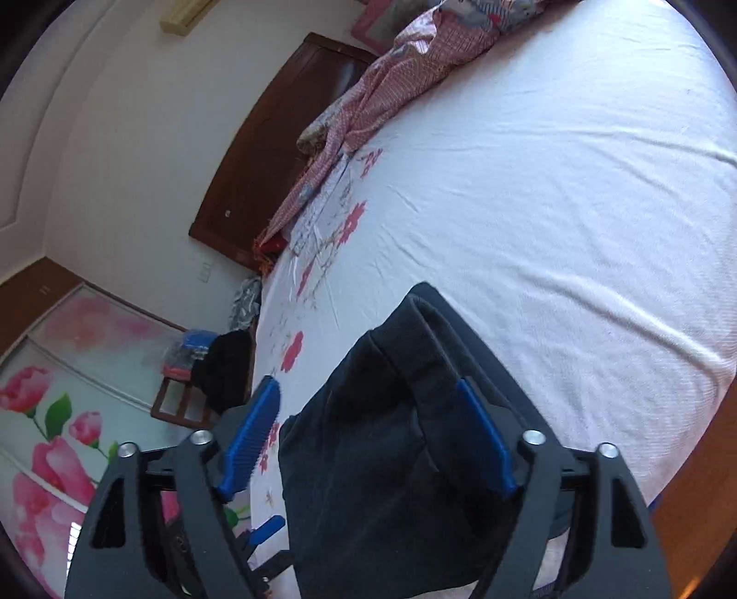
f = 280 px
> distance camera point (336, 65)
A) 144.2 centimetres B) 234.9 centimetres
A
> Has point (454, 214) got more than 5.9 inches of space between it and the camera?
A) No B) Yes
B
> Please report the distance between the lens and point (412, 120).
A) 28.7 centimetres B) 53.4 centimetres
B
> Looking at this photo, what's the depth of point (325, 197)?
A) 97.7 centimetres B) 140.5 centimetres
A
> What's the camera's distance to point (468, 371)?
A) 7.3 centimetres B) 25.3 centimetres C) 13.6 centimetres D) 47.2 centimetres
C
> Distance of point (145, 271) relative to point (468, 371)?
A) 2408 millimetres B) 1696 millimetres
A
